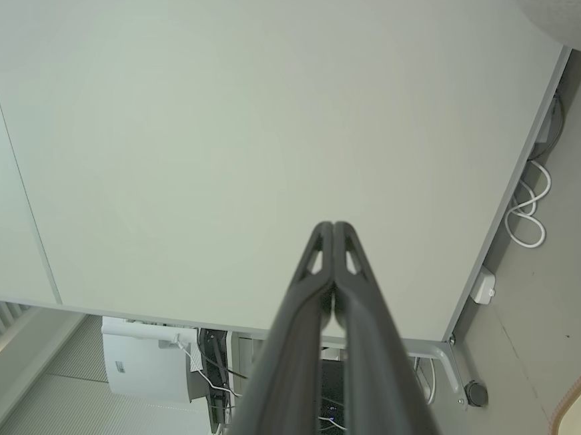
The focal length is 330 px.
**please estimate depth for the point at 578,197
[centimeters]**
53.5 centimeters.

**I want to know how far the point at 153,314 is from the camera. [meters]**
1.042 meters.

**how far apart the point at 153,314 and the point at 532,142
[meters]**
1.127 meters.

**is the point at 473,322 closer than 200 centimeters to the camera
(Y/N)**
Y.

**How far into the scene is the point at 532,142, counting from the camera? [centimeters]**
66.2 centimeters.

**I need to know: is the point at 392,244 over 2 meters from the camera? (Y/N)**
N.

